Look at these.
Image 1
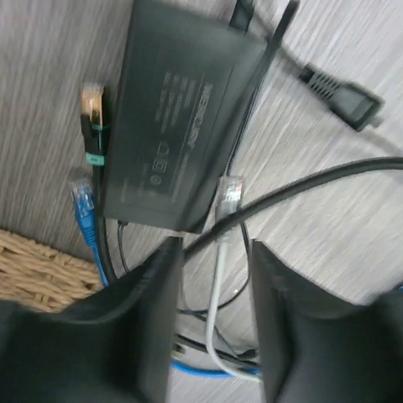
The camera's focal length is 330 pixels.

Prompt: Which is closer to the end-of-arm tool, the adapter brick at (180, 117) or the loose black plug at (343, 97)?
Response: adapter brick

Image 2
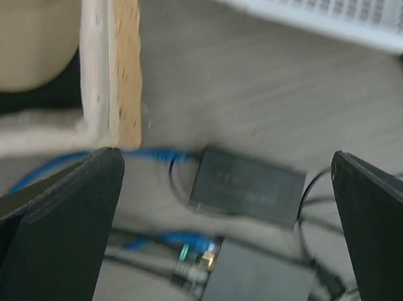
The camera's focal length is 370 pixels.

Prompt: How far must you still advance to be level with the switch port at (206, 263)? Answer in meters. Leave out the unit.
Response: 0.04

